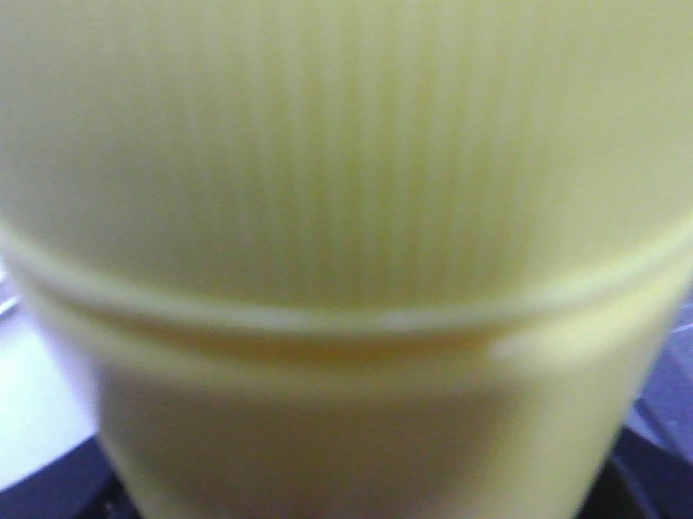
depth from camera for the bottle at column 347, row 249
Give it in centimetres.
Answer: That's 12.0 cm.
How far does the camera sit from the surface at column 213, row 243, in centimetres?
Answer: Roughly 12.3 cm from the viewpoint.
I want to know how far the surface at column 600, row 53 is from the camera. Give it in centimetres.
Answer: 13.0 cm from the camera.
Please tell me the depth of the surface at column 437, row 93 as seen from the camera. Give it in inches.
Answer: Somewhere near 4.8 in.
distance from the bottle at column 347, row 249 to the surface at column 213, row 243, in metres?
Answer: Approximately 0.031 m.
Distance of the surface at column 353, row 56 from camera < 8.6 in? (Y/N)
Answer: Y
